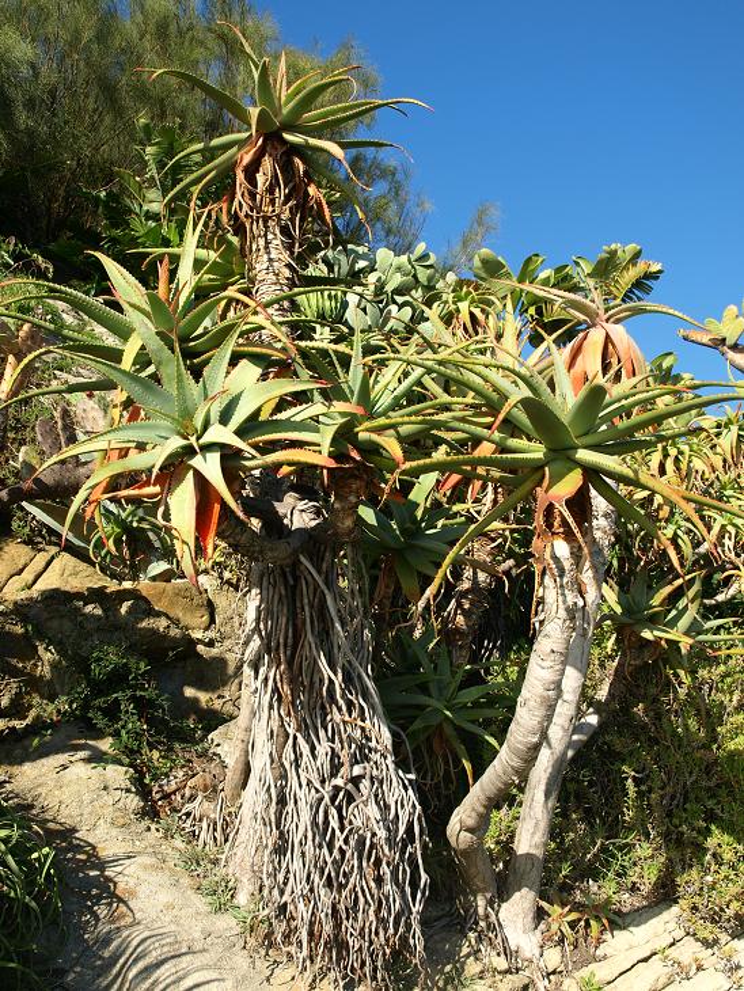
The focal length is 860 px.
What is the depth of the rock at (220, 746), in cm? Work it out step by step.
Opposite edges: (229, 720), (227, 767)
Physical span: about 30.2 cm
Span in the image = sqrt((229 - 227)^2 + (767 - 720)^2) = 47 px
Distance from the camera = focal length * physical span / span in the image = 860 * 30.2 / 47 = 552.6 cm
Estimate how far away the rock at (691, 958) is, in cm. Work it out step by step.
Opposite edges: (670, 966), (707, 947)
Physical span: about 23.5 cm
Span in the image = sqrt((707 - 670)^2 + (966 - 947)^2) = 42 px
Distance from the camera = focal length * physical span / span in the image = 860 * 23.5 / 42 = 481.2 cm
